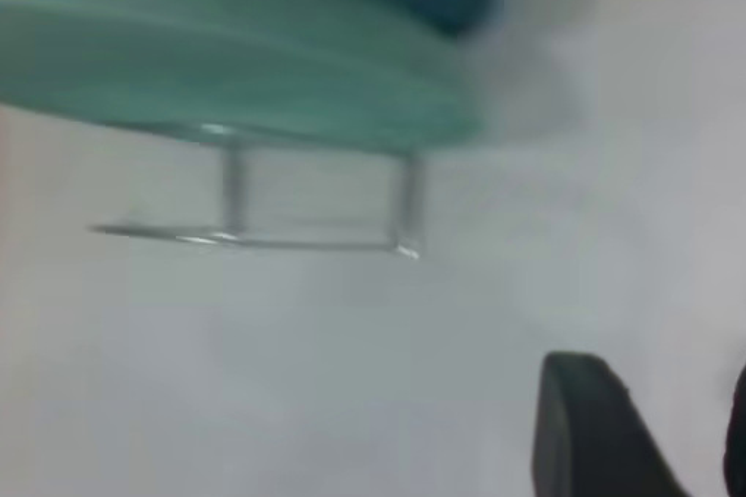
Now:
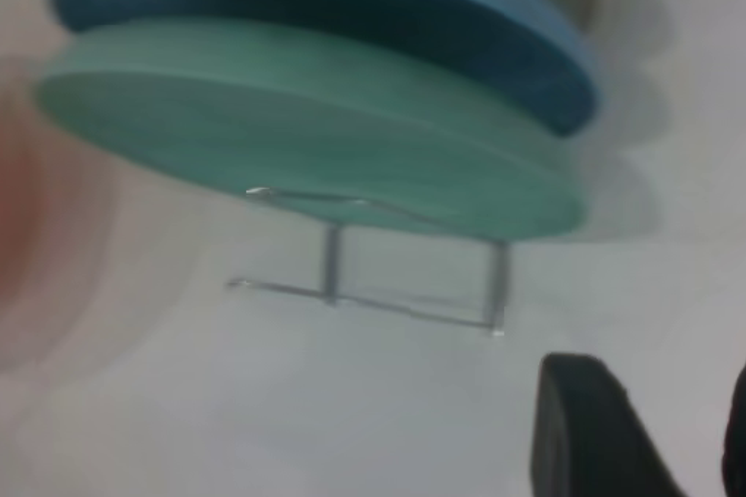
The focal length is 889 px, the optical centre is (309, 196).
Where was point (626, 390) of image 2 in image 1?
[550, 302]
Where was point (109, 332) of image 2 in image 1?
[11, 282]
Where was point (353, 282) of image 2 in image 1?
[259, 209]
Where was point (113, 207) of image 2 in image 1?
[2, 147]
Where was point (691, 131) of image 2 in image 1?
[606, 9]
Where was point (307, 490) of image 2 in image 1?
[228, 433]
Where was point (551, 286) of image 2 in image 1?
[466, 196]
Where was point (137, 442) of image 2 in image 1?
[51, 396]
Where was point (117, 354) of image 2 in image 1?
[23, 305]
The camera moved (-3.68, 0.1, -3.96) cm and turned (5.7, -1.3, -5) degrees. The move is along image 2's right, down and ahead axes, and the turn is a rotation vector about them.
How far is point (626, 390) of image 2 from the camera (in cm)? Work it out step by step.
Match in image 1: (550, 302)
Lens distortion: small
Without the rotation = (550, 302) rotated by (-5.7, 1.3, 5) degrees = (562, 416)
Parallax in x = 562 - 626 = -64 px
Pixels from centre = 562 - 309 = 253 px
Depth = (focal length * move right - pixels from centre * move ahead) / parallax = (889 * (-3.68) - 253 * (-3.96)) / (-64) = (-3271.52 - (-1001.88)) / (-64) = -2269.64 / (-64) = 35.5 cm
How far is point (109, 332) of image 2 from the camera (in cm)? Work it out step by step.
Match in image 1: (11, 282)
Lens distortion: small
Without the rotation = (11, 282) rotated by (-5.7, 1.3, 5) degrees = (19, 346)
Parallax in x = 19 - 109 = -90 px
Pixels from centre = 19 - 309 = -290 px
Depth = (focal length * move right - pixels from centre * move ahead) / parallax = (889 * (-3.68) - (-290) * (-3.96)) / (-90) = (-3271.52 - 1148.4) / (-90) = -4419.92 / (-90) = 49.1 cm
